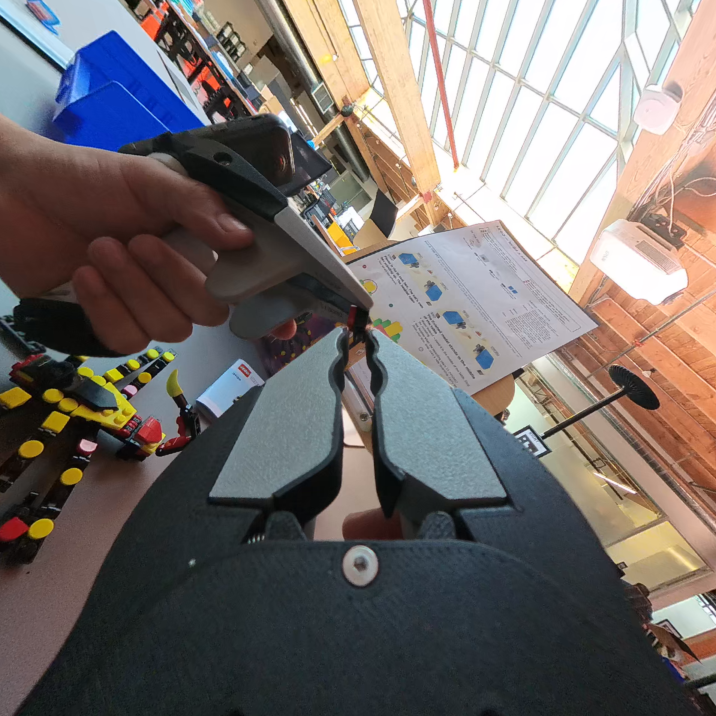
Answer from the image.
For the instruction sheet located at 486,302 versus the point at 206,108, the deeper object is the point at 206,108.
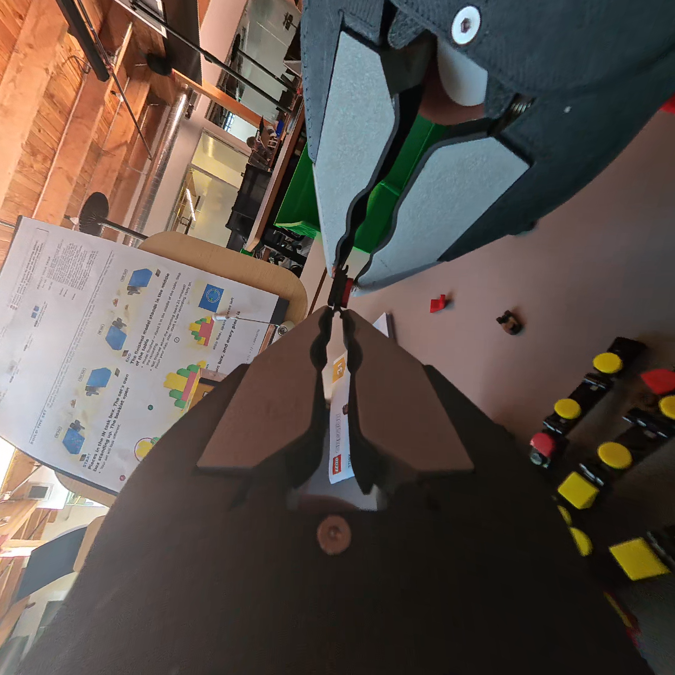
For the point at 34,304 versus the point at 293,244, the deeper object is the point at 293,244.
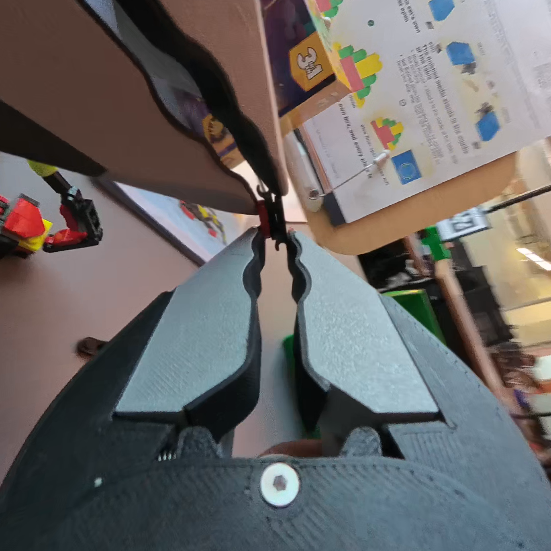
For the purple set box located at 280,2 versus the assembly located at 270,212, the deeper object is the purple set box.
